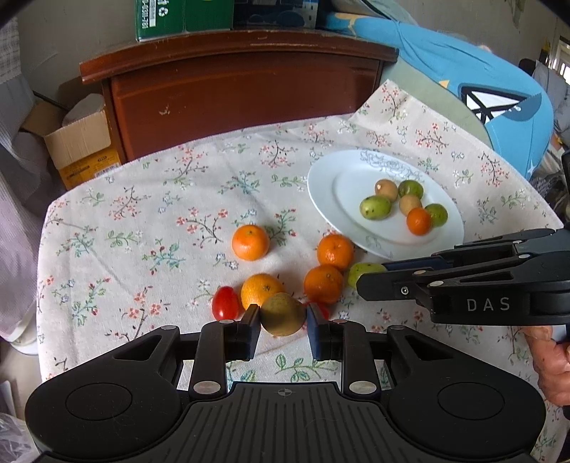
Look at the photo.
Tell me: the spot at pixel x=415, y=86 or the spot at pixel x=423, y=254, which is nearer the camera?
The spot at pixel x=423, y=254
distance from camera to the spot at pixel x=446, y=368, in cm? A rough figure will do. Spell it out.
Six centimetres
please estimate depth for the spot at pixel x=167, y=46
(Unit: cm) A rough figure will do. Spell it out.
Twenty-one centimetres
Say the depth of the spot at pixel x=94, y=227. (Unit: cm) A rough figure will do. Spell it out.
Twenty-four centimetres
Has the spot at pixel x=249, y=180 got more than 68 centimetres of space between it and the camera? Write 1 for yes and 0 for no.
0
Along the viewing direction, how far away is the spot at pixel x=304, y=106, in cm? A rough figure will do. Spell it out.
Thirty-nine centimetres
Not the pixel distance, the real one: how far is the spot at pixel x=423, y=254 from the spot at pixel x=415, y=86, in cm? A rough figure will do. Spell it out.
Thirty-two centimetres
